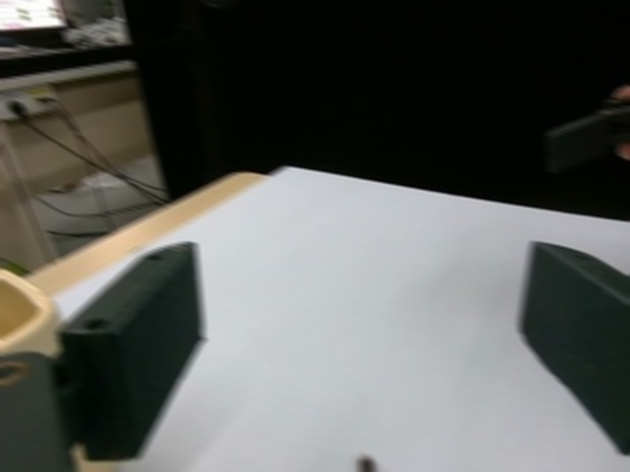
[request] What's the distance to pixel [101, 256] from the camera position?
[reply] 50 cm
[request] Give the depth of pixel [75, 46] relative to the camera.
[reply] 164 cm
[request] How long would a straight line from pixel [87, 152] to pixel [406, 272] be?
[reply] 151 cm
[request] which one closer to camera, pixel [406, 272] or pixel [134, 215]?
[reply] Pixel [406, 272]
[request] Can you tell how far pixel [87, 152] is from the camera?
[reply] 155 cm
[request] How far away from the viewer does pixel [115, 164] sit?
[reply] 166 cm
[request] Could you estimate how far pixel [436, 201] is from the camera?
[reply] 52 cm
